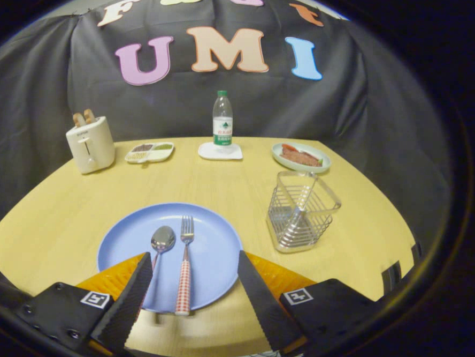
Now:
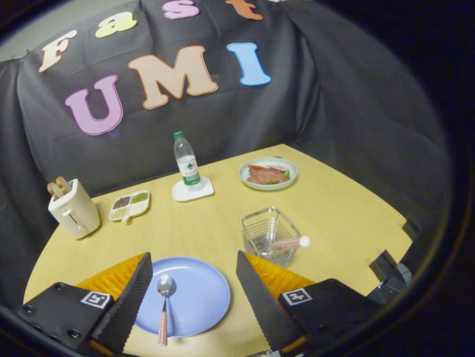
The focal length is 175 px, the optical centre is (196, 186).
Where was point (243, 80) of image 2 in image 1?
[295, 70]
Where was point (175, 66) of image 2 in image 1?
[231, 41]
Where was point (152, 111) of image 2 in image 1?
[199, 74]
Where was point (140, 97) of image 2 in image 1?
[190, 60]
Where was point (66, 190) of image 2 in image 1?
[91, 121]
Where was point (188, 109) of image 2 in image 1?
[234, 82]
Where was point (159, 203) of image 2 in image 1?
[182, 157]
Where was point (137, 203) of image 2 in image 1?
[158, 151]
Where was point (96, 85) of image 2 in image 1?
[150, 42]
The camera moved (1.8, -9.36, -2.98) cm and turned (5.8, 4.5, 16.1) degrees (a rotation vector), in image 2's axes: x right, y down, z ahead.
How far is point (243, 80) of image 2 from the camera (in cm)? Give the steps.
In image 1: (295, 70)
Lens distortion: too large to triangulate
Estimated depth ≈ 64.1 cm
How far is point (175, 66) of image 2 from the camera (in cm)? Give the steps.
In image 1: (231, 41)
Lens distortion: too large to triangulate
Estimated depth ≈ 58.3 cm
